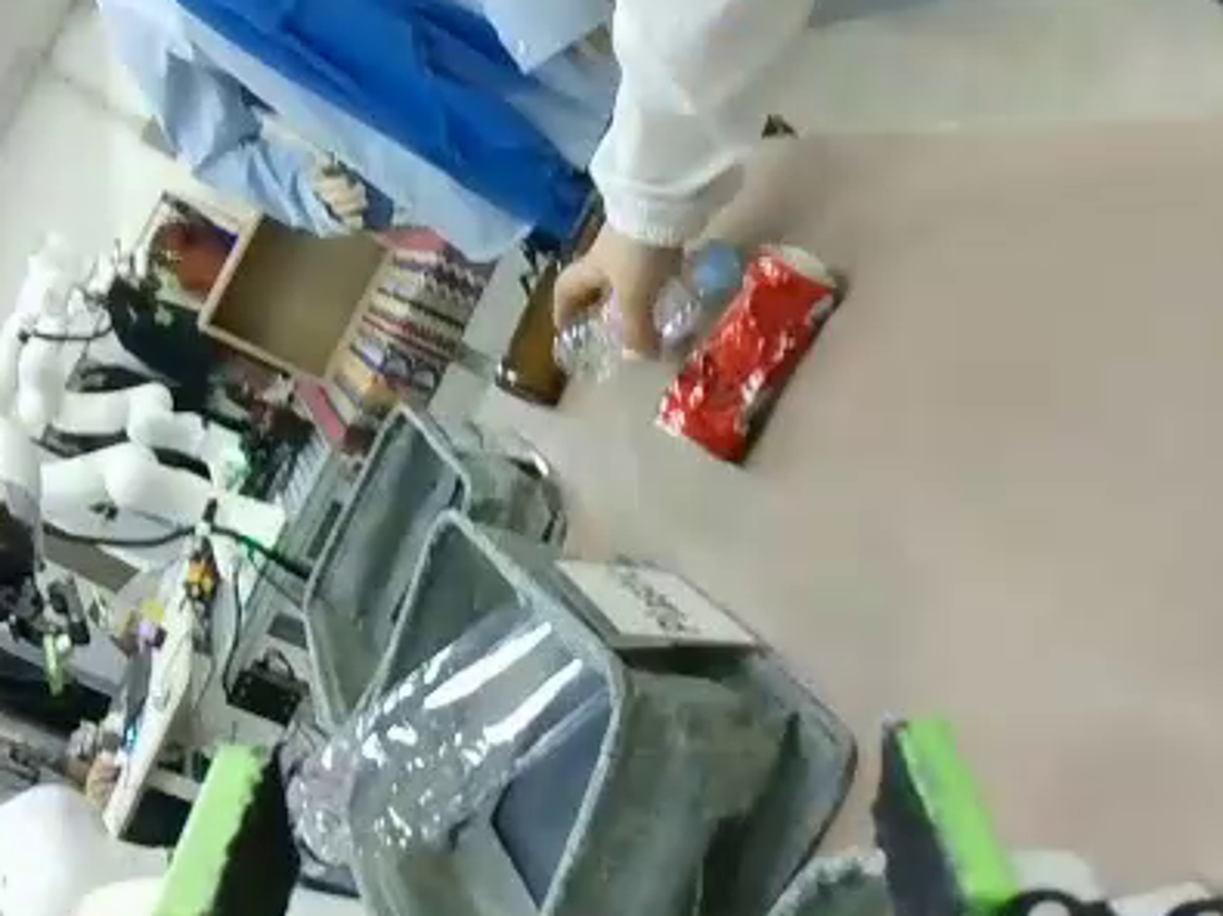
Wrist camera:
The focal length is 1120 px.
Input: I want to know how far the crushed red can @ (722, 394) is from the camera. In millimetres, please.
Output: 616 mm
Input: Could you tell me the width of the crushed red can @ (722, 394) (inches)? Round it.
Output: 2 in
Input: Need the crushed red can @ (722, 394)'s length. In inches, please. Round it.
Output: 5 in
